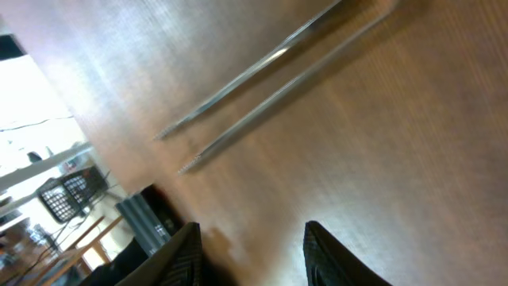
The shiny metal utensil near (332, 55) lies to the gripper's right.
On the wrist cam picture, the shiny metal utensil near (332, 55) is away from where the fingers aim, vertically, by 2.0in up.
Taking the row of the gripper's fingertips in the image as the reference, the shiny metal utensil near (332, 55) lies above it.
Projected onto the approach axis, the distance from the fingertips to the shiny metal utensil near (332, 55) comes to 4.1in.
